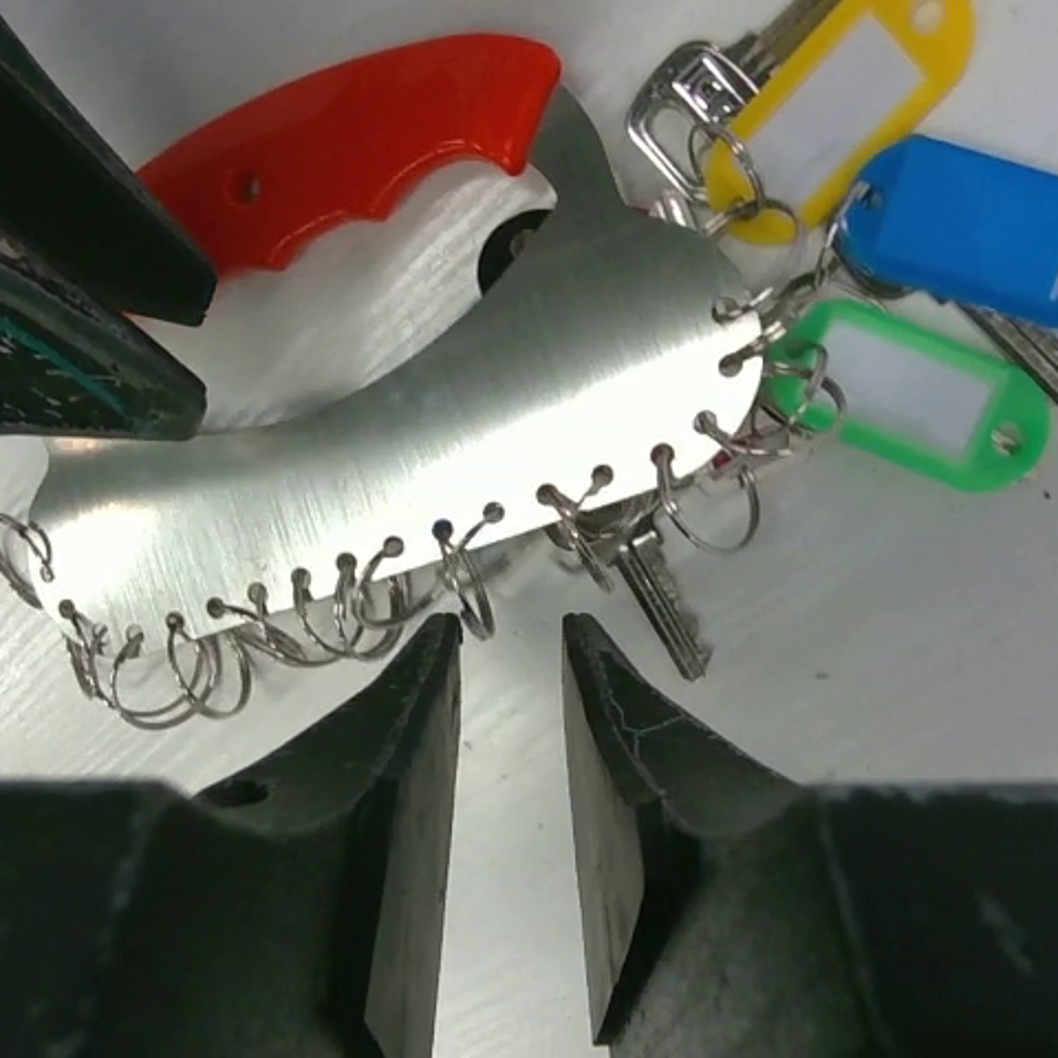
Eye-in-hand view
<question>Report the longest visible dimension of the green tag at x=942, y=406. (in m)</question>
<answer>Lengthwise, the green tag at x=942, y=406 comes in at around 0.05 metres.</answer>
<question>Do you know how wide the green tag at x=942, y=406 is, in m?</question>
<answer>Width-wise, the green tag at x=942, y=406 comes in at 0.02 metres.</answer>
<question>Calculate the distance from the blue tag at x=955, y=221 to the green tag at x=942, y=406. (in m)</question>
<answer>From the blue tag at x=955, y=221 to the green tag at x=942, y=406 it is 0.03 metres.</answer>
